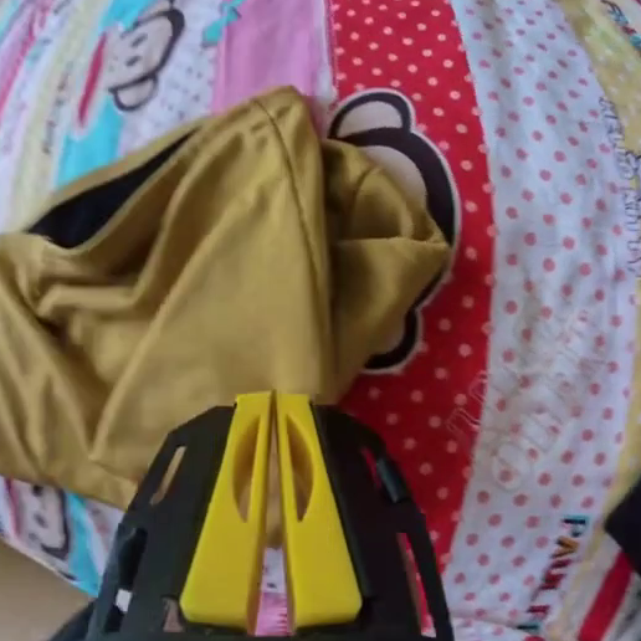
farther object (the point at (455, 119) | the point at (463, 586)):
point at (455, 119)
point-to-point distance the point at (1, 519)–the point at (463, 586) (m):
0.634
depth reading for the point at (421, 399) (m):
0.219
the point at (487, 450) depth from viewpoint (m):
0.205
